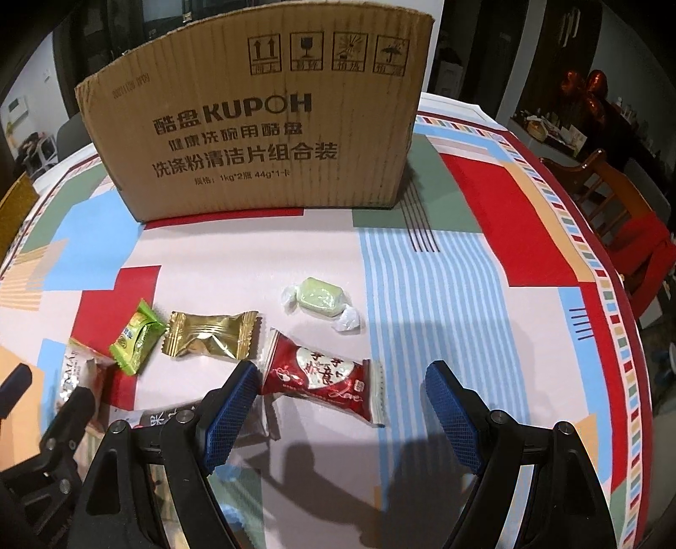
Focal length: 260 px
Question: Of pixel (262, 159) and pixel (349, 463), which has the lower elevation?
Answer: pixel (349, 463)

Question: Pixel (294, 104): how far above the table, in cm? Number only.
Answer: 8.7

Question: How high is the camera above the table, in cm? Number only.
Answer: 13.4

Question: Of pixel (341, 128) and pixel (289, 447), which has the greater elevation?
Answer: pixel (341, 128)

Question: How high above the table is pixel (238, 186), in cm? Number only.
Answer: 2.8

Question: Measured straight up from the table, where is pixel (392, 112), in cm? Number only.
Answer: 8.4

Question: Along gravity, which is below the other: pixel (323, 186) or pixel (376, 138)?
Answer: pixel (323, 186)

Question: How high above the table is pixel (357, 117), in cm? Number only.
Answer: 7.8

